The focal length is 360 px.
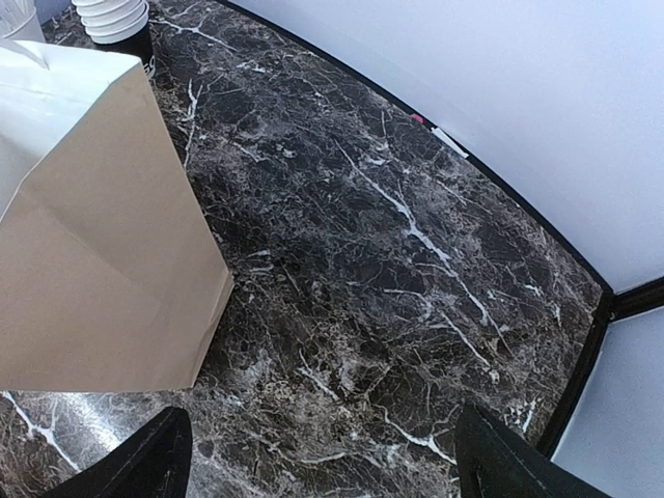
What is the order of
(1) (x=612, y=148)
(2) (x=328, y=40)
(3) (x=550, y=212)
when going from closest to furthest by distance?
(1) (x=612, y=148) → (3) (x=550, y=212) → (2) (x=328, y=40)

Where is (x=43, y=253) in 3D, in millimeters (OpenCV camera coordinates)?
(-88, 1, 88)

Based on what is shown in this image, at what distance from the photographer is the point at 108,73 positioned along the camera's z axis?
0.298 feet

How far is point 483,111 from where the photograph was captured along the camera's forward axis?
16.04 inches

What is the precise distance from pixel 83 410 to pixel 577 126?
0.620 metres

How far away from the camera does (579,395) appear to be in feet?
1.252

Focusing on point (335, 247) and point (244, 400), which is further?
point (335, 247)

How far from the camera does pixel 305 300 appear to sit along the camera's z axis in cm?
35.0

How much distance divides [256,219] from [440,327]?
227 millimetres

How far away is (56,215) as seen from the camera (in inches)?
3.52

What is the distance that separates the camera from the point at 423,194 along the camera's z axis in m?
0.413

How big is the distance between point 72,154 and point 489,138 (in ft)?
1.556

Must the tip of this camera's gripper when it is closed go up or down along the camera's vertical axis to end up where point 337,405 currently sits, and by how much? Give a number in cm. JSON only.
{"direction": "down", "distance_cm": 9.6}

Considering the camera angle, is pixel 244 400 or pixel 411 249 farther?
pixel 411 249

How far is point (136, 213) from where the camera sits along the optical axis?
132 millimetres

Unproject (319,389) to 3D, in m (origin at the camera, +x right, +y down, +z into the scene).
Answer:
(-0.003, 0.133, 0.320)

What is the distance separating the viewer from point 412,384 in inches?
13.04

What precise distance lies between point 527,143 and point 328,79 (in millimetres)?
286

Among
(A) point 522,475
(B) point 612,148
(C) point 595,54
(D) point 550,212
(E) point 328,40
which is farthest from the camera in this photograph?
(E) point 328,40

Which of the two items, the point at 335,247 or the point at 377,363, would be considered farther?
the point at 335,247

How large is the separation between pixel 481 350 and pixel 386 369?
113 millimetres

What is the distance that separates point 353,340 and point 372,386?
5.0 centimetres

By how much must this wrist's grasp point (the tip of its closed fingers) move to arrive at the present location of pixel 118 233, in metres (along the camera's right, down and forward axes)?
(-0.081, -0.058, 0.031)

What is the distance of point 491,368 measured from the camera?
1.135 feet

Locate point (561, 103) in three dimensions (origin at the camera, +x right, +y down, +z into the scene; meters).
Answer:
(0.274, -0.167, 0.319)

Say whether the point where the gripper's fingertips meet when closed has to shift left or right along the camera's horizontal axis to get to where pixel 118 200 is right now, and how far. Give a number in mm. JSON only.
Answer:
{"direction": "left", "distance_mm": 76}

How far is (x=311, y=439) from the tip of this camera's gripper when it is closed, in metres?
0.243
